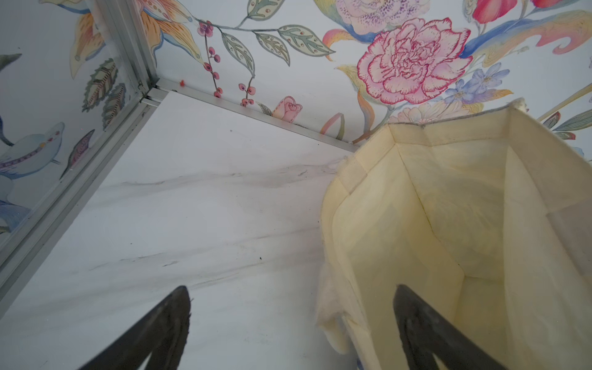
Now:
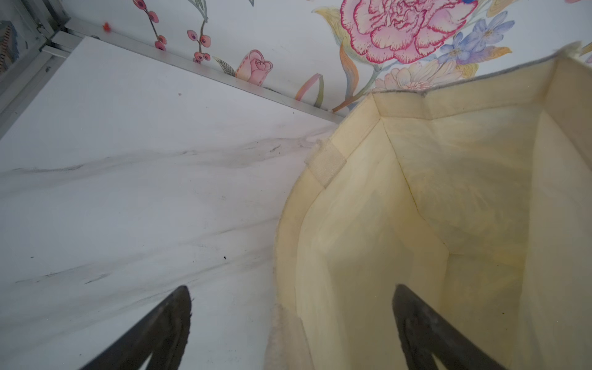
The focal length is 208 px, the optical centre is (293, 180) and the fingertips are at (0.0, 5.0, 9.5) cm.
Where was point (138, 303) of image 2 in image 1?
[197, 286]
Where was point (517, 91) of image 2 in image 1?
[488, 128]
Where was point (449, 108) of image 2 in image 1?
[443, 138]
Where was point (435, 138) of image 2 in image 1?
[437, 162]
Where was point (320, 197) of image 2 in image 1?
[345, 201]
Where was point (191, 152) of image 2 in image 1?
[238, 174]
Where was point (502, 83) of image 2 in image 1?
[476, 122]
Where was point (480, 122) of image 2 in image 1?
[467, 150]
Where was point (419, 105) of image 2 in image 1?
[421, 135]
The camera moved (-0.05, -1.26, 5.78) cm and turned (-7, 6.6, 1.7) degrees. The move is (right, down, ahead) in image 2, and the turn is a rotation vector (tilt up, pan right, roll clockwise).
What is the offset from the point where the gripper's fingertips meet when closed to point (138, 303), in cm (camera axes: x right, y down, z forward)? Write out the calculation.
Match in image 1: (197, 286)
Lens distortion: small
Without the rotation = (197, 286) rotated by (7, -6.6, -1.7) degrees = (175, 264)
Disparity in y = 264 - 303 = -39 px
Pixels from centre = 264 - 180 = 84 px
Depth = (focal length * move down - pixels from centre * move ahead) / disparity = (208 * (-1.26) - 84 * 5.78) / (-39) = (-262.08 - 485.52) / (-39) = -747.6 / (-39) = 19.2 cm
Right of the camera: about -14.3 cm
Down from the camera: about 10.7 cm
Offset = (right, down, depth) - fingertips = (-14.3, 10.7, 19.2) - (0.0, 5.0, 9.5) = (-14.3, 5.7, 9.7) cm
If I closed now, would that point be between the fingertips? no
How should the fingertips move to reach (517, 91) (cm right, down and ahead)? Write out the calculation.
Match in image 1: (488, 128)
Lens distortion: small
Without the rotation = (488, 128) rotated by (7, -6.6, -1.7) degrees = (452, 101)
Disparity in x = 452 - 517 = -65 px
Pixels from centre = 452 - 293 = 159 px
Depth = (focal length * move right - pixels from centre * move ahead) / disparity = (208 * (-0.05) - 159 * 5.78) / (-65) = (-10.4 - 919.02) / (-65) = -929.42 / (-65) = 14.3 cm
Right of the camera: about 15.5 cm
Down from the camera: about -5.8 cm
Offset = (right, down, depth) - fingertips = (15.5, -5.8, 14.3) - (0.0, 5.0, 9.5) = (15.5, -10.8, 4.8) cm
If I closed now, would that point be between the fingertips? no
